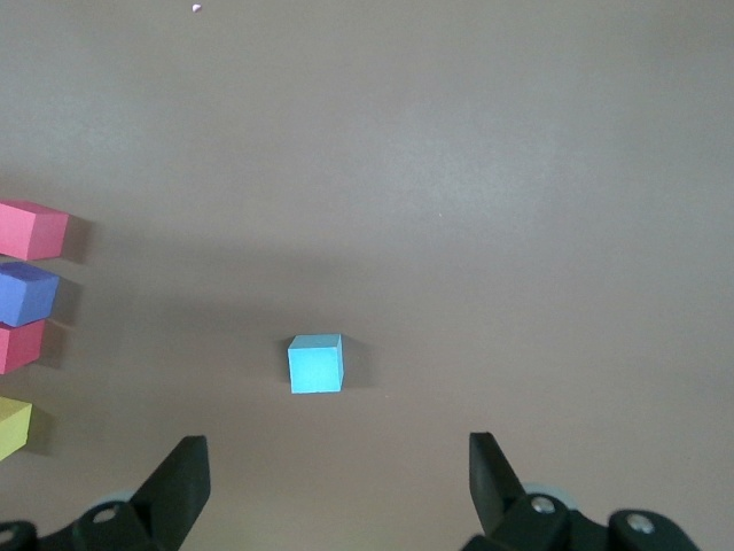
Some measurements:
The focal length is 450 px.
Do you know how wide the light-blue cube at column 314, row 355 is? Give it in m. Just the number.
0.065
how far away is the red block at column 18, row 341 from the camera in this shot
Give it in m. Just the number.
0.563
